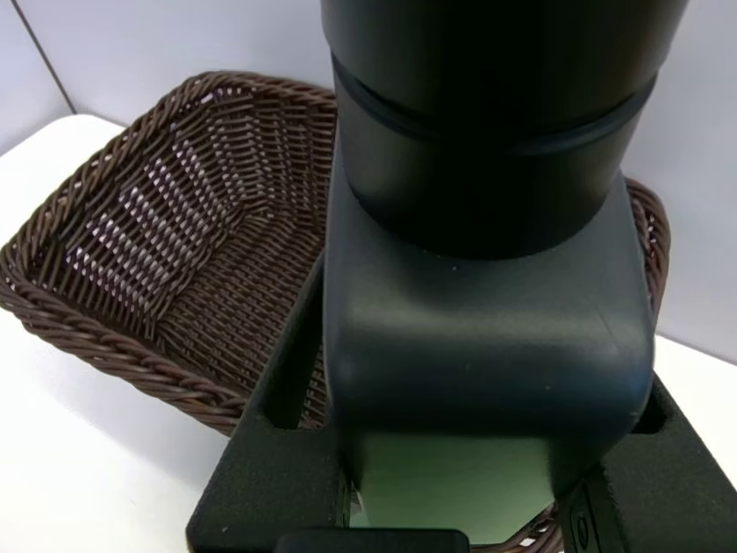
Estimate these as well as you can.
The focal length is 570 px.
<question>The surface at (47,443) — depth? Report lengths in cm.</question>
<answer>33.1 cm</answer>
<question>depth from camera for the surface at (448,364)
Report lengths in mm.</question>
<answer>60 mm</answer>
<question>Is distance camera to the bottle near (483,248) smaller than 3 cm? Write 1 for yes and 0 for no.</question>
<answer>0</answer>
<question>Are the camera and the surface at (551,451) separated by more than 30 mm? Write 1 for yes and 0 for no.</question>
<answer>1</answer>
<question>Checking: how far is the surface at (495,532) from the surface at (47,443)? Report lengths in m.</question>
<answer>0.306 m</answer>
